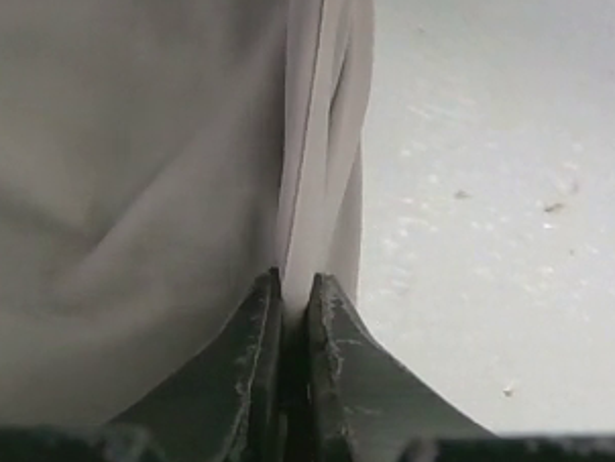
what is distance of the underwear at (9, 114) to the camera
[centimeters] The camera is 15.5 centimeters from the underwear at (9, 114).
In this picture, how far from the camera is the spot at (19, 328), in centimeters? Looks like 15.1 centimeters.
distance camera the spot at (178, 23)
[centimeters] Looks like 16.2 centimeters.
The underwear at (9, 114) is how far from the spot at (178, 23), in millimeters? Close to 38 millimeters.
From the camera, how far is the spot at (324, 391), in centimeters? It's 9.3 centimeters away.
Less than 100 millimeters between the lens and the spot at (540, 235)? no
